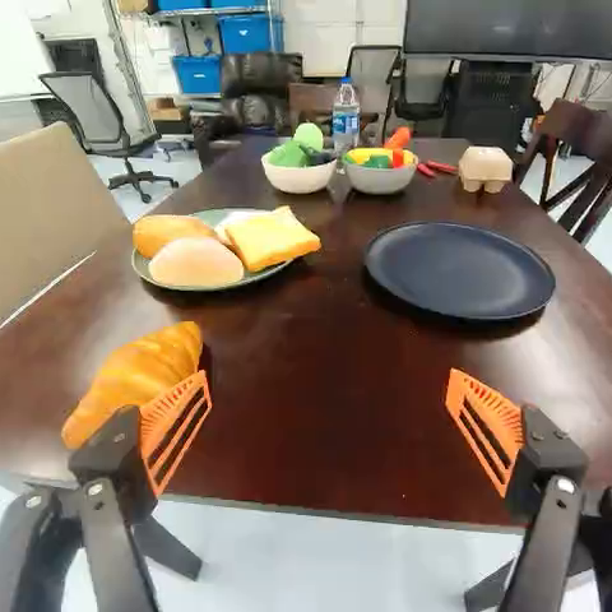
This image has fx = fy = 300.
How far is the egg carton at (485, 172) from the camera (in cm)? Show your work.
Real size ≈ 10.2 cm
Opposite edges: (485, 147), (485, 191)
Size in the image = 191 − 147 = 44 px
Distance from the camera = focal length × real size ÷ size in the image = 300 × 10.2 ÷ 44 = 69.5 cm
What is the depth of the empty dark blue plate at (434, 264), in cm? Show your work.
Real size ≈ 25.1 cm
Opposite edges: (369, 243), (547, 302)
Size in the image = √((547 − 369)² + (302 − 243)²) = 188 px
Distance from the camera = focal length × real size ÷ size in the image = 300 × 25.1 ÷ 188 = 40.1 cm
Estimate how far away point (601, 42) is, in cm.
221.9
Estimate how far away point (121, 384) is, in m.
0.248
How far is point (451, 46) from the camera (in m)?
2.575
